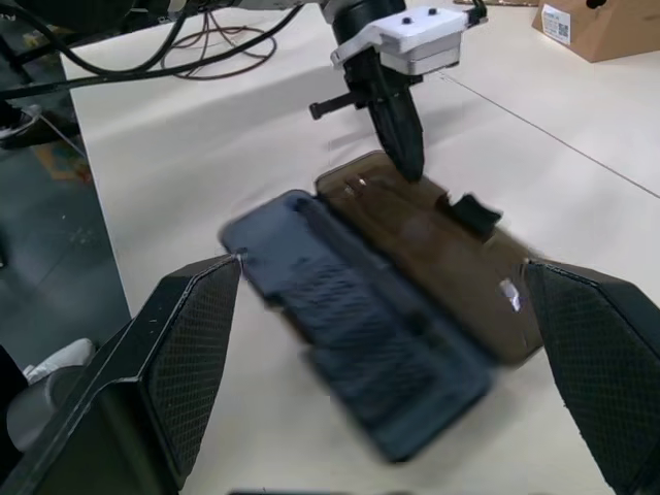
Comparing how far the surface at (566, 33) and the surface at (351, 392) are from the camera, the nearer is the surface at (351, 392).
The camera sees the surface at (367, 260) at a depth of 266 mm.
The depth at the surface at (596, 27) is 457 mm.
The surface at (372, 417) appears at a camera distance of 205 mm.
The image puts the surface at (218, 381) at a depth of 85 mm.
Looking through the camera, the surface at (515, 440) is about 200 mm away.
